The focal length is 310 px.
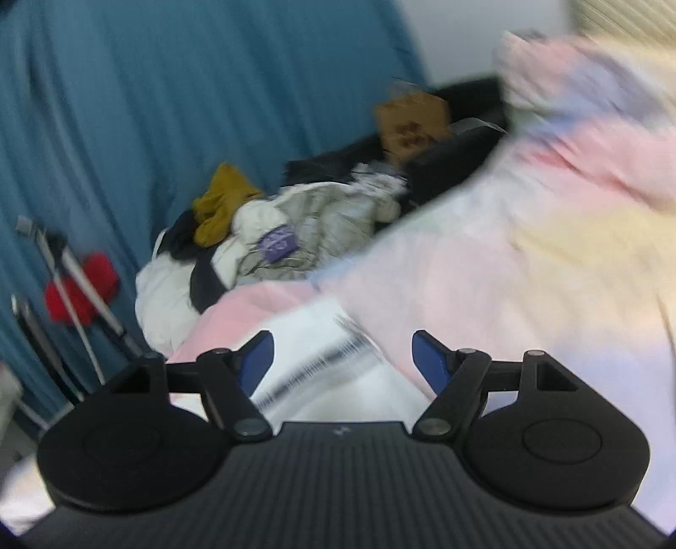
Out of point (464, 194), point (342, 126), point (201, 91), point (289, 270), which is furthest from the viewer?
point (342, 126)

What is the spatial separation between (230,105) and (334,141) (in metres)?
0.50

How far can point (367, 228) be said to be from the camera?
2.837 ft

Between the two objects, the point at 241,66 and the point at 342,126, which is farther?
the point at 342,126

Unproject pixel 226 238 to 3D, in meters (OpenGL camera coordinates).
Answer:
(-0.355, 0.078, -0.898)

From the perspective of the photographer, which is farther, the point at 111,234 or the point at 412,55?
the point at 412,55

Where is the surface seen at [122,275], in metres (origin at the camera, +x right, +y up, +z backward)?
(-0.980, -0.049, -1.138)

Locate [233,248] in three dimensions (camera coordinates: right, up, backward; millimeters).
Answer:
(-317, 45, -858)

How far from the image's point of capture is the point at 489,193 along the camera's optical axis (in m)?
0.43

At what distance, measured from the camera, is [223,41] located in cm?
102.6

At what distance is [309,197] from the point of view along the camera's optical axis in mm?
891

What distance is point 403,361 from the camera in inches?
10.34

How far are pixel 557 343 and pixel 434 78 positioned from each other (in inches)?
64.43

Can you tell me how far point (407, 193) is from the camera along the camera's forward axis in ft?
2.80

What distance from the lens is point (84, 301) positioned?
1001 mm

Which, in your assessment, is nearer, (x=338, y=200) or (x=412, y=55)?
(x=338, y=200)

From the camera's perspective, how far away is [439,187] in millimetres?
801

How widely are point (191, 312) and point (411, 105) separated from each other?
1.11 m

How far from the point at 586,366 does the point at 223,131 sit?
136.6cm

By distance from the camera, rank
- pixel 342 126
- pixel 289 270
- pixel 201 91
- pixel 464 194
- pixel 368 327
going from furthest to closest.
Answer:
pixel 342 126
pixel 201 91
pixel 289 270
pixel 464 194
pixel 368 327

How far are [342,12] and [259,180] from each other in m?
0.95

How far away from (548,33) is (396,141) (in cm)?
81.2

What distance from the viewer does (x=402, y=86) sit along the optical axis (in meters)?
1.18
